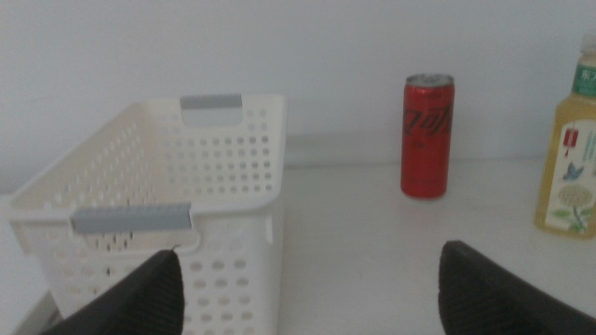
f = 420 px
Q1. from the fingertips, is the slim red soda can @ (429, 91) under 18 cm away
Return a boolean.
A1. false

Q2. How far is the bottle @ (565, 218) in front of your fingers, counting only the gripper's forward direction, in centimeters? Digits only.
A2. 28.3

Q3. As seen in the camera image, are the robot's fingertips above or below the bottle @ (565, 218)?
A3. below

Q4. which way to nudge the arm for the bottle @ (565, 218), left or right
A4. right

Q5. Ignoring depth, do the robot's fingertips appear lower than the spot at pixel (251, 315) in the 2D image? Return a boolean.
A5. false

